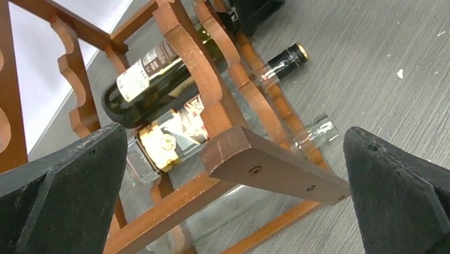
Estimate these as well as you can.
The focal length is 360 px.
Prompt: If the dark bottle seen at (155, 87) switched sides relative to the gripper, would it end up on the camera's right?
A) no B) yes
Response: B

Prompt: If this image were spun half a turn, would the gripper appear right of the dark bottle seen at (155, 87)?
A) no B) yes
Response: A

